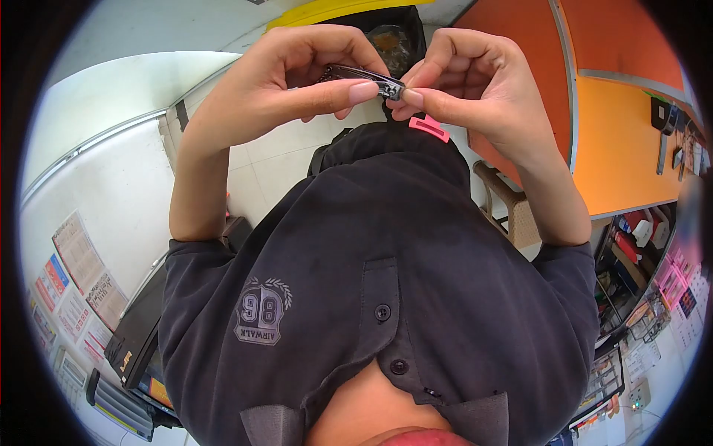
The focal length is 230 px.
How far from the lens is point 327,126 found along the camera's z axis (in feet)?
4.00

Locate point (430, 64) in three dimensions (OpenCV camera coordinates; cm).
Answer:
(3.4, -8.9, 10.1)

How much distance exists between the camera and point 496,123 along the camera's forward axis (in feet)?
0.33

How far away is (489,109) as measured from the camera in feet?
0.33

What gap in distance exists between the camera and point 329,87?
9.5 cm

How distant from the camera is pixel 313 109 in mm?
99

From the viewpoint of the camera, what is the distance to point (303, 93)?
0.308ft

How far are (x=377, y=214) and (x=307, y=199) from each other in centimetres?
7.5

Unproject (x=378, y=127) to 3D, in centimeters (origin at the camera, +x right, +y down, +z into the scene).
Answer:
(1.3, -15.5, 34.5)

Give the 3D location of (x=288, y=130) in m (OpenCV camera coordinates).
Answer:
(-0.486, -0.560, 1.214)

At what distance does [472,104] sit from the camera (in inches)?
3.95

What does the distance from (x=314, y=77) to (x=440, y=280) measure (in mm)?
168

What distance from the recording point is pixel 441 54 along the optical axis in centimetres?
9.7

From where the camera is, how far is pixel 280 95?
3.66 inches
